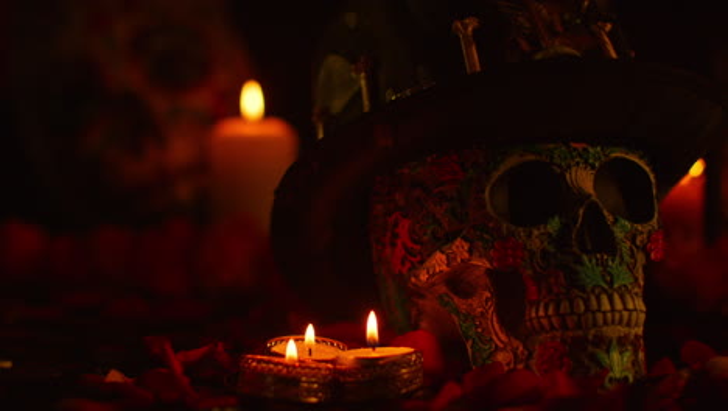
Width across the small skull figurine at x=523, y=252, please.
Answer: ~4.2 inches
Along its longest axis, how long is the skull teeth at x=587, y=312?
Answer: ~2.2 inches
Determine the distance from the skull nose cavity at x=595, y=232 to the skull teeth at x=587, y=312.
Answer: ~1.6 inches
